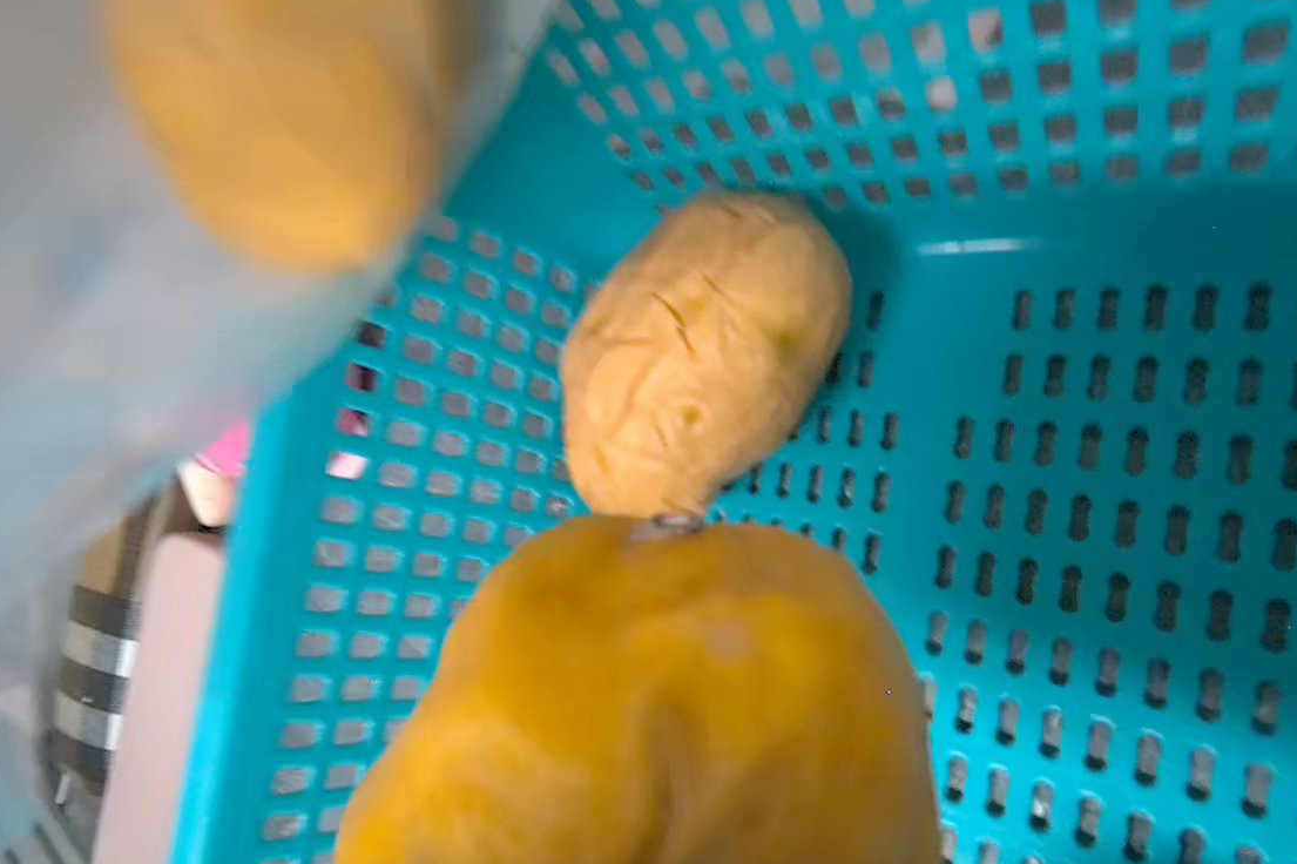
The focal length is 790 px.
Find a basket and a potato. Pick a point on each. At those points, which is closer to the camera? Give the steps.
Basket: at (1267, 95), depth ≈ 13.7 cm
Potato: at (710, 330), depth ≈ 18.1 cm
Compare the depths: 13.7 < 18.1
Answer: basket
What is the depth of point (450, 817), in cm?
7.1
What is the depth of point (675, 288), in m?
0.187
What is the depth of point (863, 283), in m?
0.209
